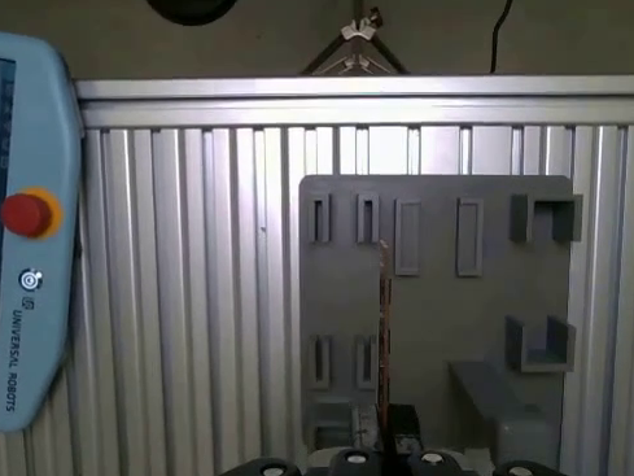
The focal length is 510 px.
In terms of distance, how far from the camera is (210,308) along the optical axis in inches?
16.17

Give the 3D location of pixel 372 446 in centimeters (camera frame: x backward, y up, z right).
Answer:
(-13.1, -5.5, 1.5)

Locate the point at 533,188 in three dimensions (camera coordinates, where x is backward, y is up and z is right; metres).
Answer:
(-0.378, 0.037, 0.162)

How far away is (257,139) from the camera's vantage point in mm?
400

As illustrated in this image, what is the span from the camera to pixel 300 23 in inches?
46.54

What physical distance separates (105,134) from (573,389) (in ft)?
1.38

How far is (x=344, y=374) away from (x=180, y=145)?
0.22 m

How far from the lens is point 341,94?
391 mm

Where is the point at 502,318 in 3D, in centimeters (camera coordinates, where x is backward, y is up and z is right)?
(-38.6, -6.2, 14.3)

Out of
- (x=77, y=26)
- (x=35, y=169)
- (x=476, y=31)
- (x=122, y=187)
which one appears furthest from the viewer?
(x=77, y=26)

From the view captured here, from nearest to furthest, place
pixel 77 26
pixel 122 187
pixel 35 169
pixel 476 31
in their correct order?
pixel 35 169 → pixel 122 187 → pixel 476 31 → pixel 77 26

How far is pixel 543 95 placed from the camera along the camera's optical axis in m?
0.38

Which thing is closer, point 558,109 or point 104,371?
point 558,109

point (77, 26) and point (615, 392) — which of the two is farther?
point (77, 26)

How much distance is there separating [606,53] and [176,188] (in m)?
1.11

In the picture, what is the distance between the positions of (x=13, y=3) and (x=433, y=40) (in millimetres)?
971

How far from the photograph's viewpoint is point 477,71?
3.781ft

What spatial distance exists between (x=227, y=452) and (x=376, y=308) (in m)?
0.17

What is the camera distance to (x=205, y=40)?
47.38 inches

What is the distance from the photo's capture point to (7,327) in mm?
383

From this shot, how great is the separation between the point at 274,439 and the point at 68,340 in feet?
0.60

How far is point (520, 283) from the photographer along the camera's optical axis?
1.259 ft

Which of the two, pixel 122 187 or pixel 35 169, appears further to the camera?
pixel 122 187
